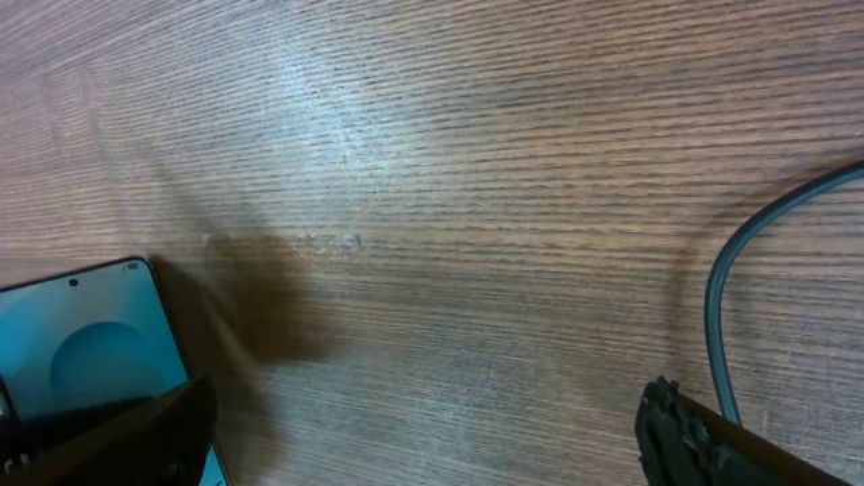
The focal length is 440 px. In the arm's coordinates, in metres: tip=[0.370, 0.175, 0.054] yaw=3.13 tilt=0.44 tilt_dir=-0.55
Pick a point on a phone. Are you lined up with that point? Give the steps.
Phone: pixel (91, 353)
Spot straight below the gripper: (498, 307)
Offset right in the picture ≈ -0.169 m
Offset up in the picture ≈ -0.033 m
Picture right, in the arm's axes = (cos(yaw), sin(yaw)) = (cos(3.13), sin(3.13)) = (-1.000, 0.012)
Picture up, in the arm's axes = (-sin(yaw), cos(yaw)) = (-0.012, -1.000)
Move = offset right · picture right + offset up · picture up = -0.169 · (-1.000, 0.012) + (-0.033) · (-0.012, -1.000) = (0.169, 0.031) m
Target = tip + move = (0.370, 0.175) + (0.169, 0.031) = (0.539, 0.206) m
Distance to move = √(0.169² + 0.031²) = 0.172 m
Lined up (within 0.02 m)? 0.172 ≥ 0.02, so no
